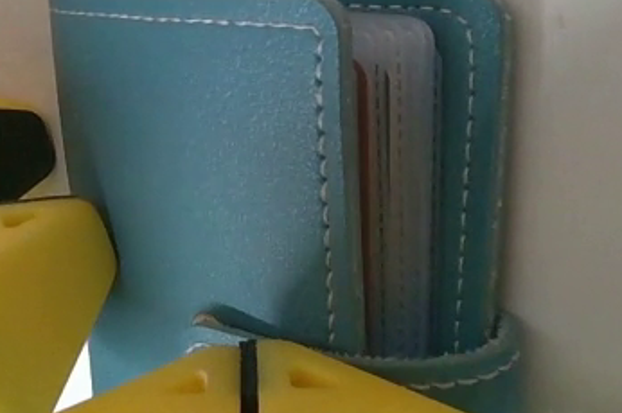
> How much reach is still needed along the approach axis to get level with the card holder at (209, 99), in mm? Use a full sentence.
Moving straight along its axis, the tool tip reaches the level of the card holder at (209, 99) after 18 mm.
